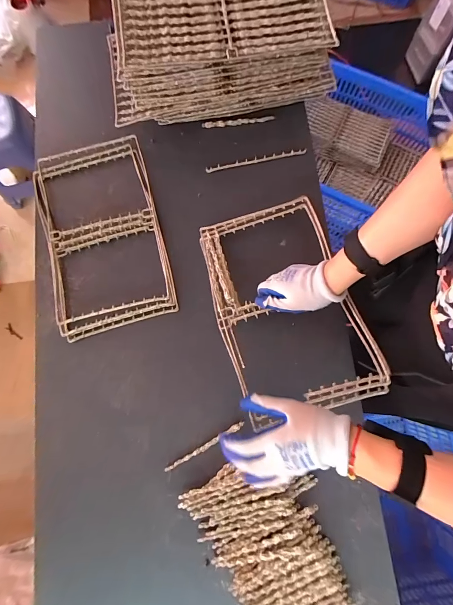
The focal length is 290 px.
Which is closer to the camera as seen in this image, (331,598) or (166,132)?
(331,598)

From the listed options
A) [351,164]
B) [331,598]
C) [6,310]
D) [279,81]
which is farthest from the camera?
[6,310]

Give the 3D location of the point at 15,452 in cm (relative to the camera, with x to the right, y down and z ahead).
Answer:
(-84.8, 60.3, 117.3)

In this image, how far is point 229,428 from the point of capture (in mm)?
520

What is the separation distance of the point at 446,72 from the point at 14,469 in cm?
159.5

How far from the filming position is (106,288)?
0.584m

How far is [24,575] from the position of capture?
3.303ft

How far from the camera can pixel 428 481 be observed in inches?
11.78

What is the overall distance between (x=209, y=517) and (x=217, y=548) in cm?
5.3

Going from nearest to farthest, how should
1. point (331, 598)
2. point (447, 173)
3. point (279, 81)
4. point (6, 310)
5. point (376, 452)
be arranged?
point (447, 173)
point (376, 452)
point (331, 598)
point (279, 81)
point (6, 310)

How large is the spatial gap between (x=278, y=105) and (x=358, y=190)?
621 millimetres

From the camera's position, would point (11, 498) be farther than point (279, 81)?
Yes

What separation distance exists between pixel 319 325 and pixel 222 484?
1.089 ft

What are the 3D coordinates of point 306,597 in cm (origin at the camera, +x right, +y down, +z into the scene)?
(12.5, 46.2, 45.7)

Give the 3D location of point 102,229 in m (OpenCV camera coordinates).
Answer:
(-0.245, -0.145, 0.576)

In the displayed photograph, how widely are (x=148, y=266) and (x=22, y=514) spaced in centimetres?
121.1

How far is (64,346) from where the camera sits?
0.557 m

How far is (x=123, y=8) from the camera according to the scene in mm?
484

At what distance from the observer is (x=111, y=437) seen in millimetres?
524

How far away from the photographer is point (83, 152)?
606 millimetres

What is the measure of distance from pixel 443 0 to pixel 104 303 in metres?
1.812

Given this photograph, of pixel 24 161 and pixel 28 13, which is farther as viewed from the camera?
pixel 28 13

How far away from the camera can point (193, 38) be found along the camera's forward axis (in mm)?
479
